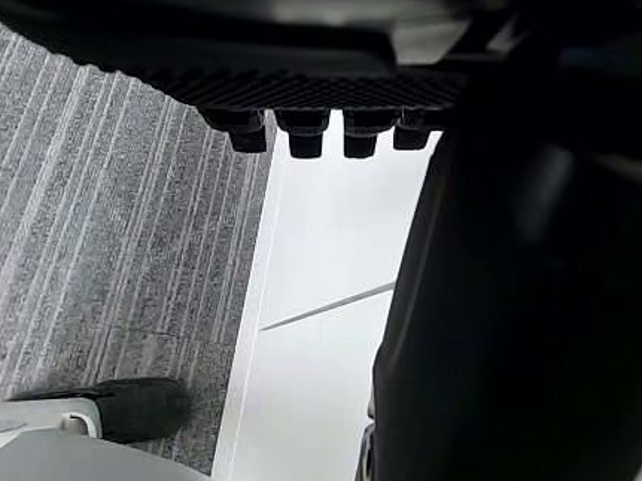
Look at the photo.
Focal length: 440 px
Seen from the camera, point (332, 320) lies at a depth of 35 cm.
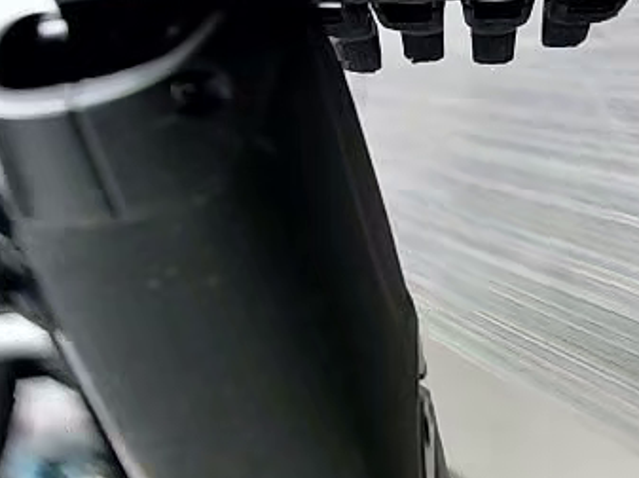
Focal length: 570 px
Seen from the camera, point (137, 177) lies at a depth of 5 cm.
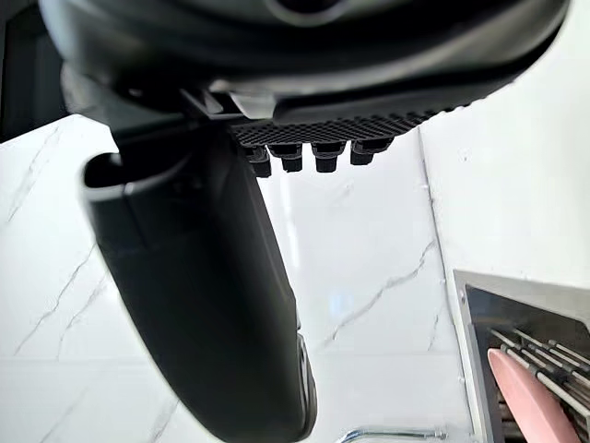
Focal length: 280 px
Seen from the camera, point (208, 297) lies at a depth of 6 cm.
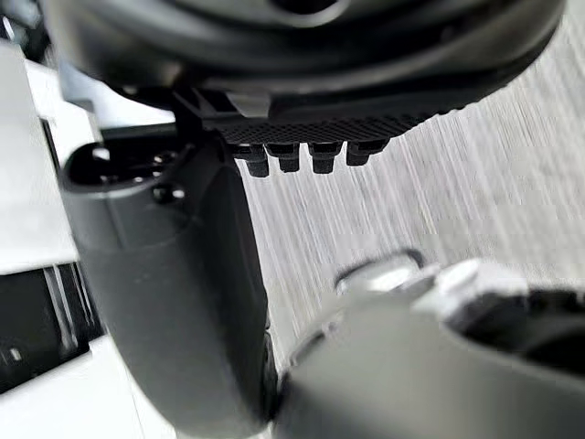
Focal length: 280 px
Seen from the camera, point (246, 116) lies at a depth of 6 cm.
